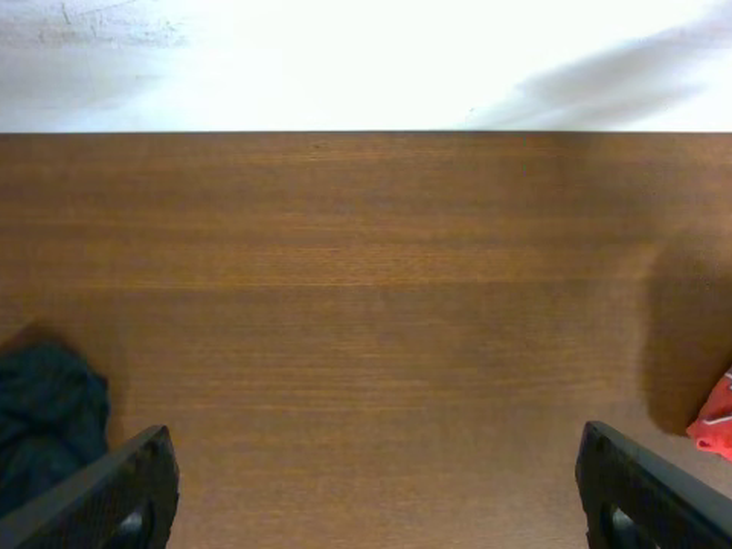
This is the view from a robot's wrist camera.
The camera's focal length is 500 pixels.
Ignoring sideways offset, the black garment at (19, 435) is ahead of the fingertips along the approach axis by 20.0 cm.
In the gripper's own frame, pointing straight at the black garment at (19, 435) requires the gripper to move down.
